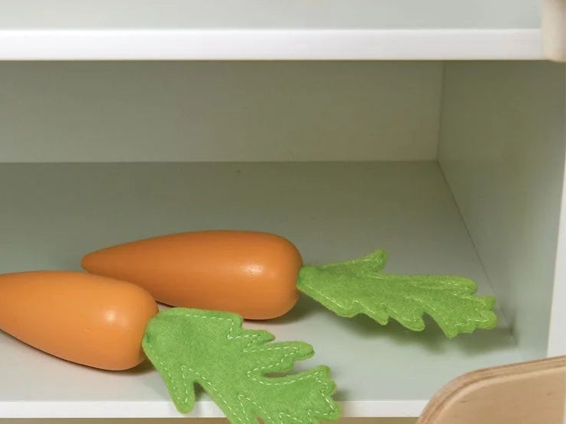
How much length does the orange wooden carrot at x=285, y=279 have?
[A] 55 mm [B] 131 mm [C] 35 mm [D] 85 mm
[B] 131 mm
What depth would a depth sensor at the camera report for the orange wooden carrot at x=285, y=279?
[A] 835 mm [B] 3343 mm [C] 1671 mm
[A] 835 mm
